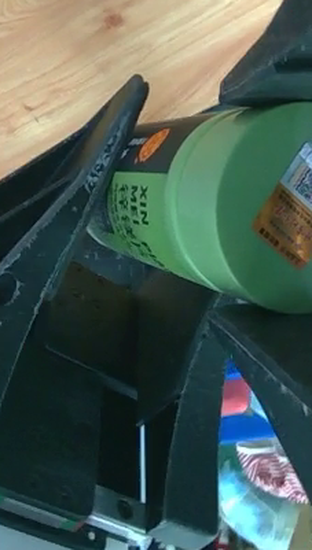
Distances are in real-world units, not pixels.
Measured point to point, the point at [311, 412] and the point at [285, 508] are 316.7 cm apart.
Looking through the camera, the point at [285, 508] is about 300.8 cm away.
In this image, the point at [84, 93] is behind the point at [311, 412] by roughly 42.4 cm.
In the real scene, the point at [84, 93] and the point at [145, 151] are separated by 37.4 cm, point to point.
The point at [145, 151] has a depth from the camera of 16.6 cm.
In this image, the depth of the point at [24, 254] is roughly 17.1 cm.
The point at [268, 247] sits 13.2 cm from the camera.
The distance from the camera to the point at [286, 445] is 10.1 cm.
